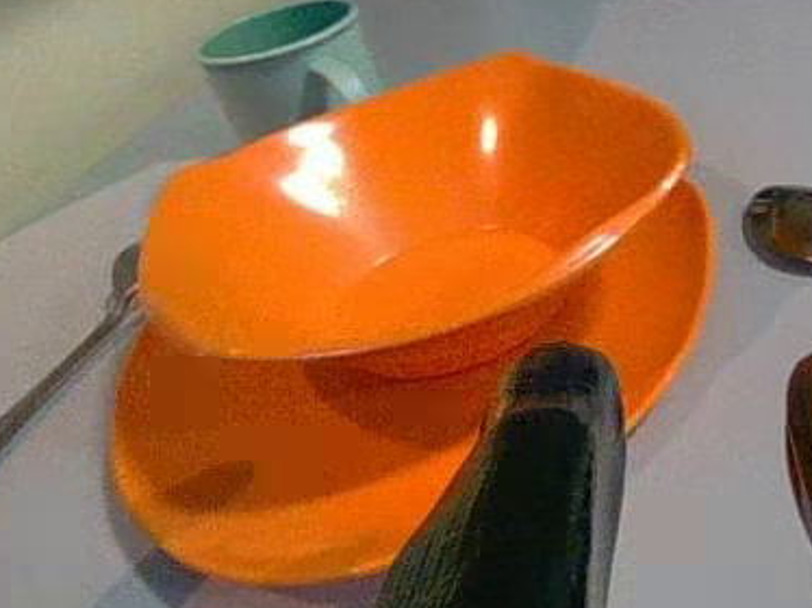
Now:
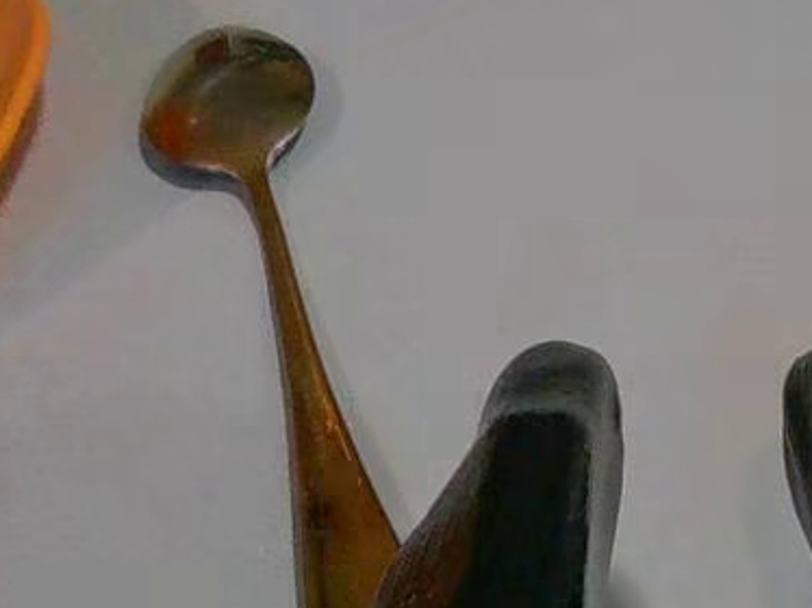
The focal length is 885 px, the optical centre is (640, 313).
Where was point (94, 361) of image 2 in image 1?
hidden
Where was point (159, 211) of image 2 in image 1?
[798, 290]
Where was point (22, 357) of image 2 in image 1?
[762, 368]
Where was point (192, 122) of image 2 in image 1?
[794, 240]
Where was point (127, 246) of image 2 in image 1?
[790, 309]
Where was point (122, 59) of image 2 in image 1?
[715, 211]
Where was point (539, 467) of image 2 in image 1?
on the gripper
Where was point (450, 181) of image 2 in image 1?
out of view
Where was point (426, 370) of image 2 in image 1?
out of view
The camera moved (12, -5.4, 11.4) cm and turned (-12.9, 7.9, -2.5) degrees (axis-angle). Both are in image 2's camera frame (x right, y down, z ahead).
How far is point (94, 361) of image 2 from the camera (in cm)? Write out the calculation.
Same point in image 1: hidden, so can't triangulate
Estimated depth ≈ 16.8 cm
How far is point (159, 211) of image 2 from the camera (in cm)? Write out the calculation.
Same point in image 1: (798, 290)
Lens distortion: small
Without the rotation = (798, 290) rotated by (12.9, -7.9, 2.5) degrees = (682, 92)
Parallax in x = 682 − 159 = 523 px
Pixels from centre = 682 − 640 = 42 px
Depth = (focal length × move right − pixels from centre × move ahead) / parallax = (885 × 12 − 42 × 11.4) / 523 = (10620 − 478.8) / 523 = 10141.2 / 523 = 19.4 cm
